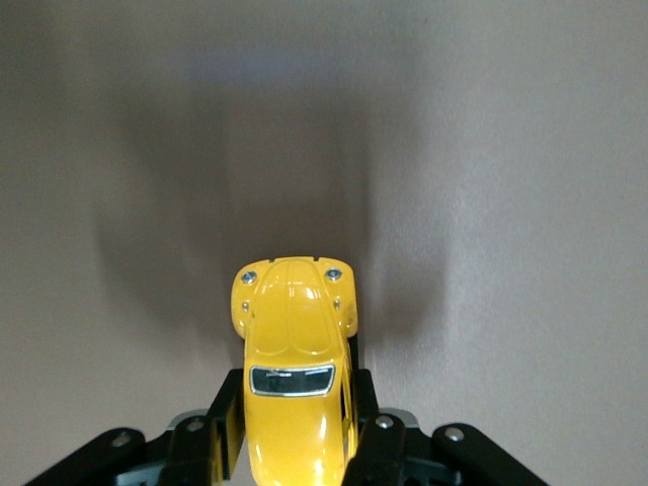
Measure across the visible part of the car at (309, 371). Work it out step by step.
Real span ≈ 3.5 cm
Edge pixels: (244, 372), (350, 371)
Apparent span = √((350 - 244)² + (372 - 371)²) = 106 px
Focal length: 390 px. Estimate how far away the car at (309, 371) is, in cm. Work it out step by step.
Depth = focal length × real span / apparent span = 390 × 3.5 / 106 = 12.9 cm
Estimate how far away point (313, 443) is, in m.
0.126
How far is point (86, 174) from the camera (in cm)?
15.4
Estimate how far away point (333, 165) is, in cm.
14.7
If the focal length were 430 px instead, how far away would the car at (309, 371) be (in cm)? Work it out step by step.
Depth = focal length × real span / apparent span = 430 × 3.5 / 106 = 14.2 cm
